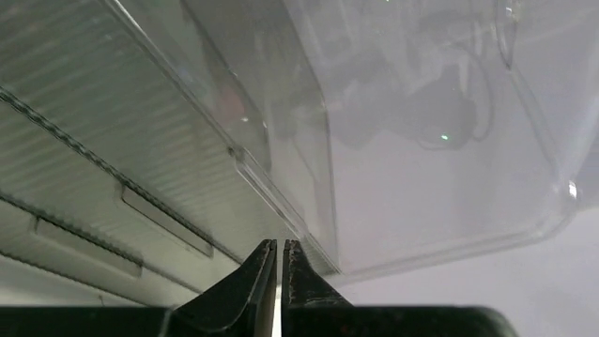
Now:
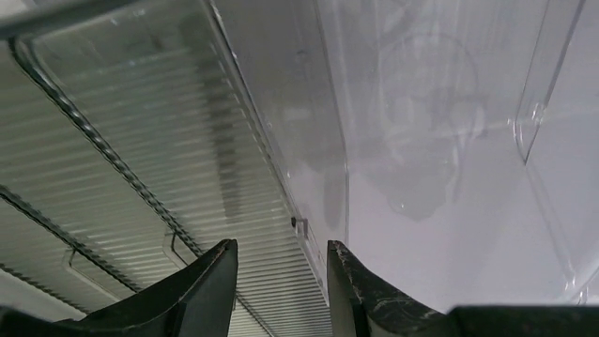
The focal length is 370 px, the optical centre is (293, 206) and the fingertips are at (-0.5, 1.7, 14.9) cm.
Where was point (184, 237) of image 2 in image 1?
[133, 187]
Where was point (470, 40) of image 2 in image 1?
out of view
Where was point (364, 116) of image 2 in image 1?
[333, 46]
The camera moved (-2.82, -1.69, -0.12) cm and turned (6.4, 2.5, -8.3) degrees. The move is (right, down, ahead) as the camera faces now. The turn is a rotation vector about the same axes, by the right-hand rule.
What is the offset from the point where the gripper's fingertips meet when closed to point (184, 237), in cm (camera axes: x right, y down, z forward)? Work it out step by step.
Same point in image 1: (133, 187)
Lens distortion: small
With the camera's turn undone = (133, 187) rotated by (-6.4, -2.5, 8.3) degrees = (116, 204)
Disparity in x = 116 - 184 = -68 px
Pixels from centre = 116 - 293 = -177 px
Depth = (focal length · move right - pixels from centre · move ahead) / disparity = (370 · (-2.82) - (-177) · (-0.12)) / (-68) = (-1043.4 - 21.24) / (-68) = -1064.64 / (-68) = 15.7 cm
Right of the camera = (x - centre x) · depth / focal length = (184 - 293) · 15.7 / 370 = -4.6 cm
Down from the camera = (y - centre y) · depth / focal length = (237 - 206) · 15.7 / 370 = 1.3 cm
Offset = (right, down, depth) - fingertips = (-4.6, 1.3, 15.7) - (-0.5, 1.7, 14.9) = (-4.1, -0.4, 0.8) cm
Would the fingertips close on that exact spot? maybe
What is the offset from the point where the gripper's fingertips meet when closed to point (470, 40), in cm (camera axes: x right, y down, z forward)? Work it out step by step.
Same point in image 1: out of view, so can't triangulate
Depth by eye ≈ 29.2 cm
Right of the camera ≈ 14.2 cm
Down from the camera ≈ -13.2 cm
Offset = (right, down, depth) - fingertips = (14.2, -13.2, 29.2) - (-0.5, 1.7, 14.9) = (14.7, -14.9, 14.3) cm
Would the fingertips close on that exact spot? no
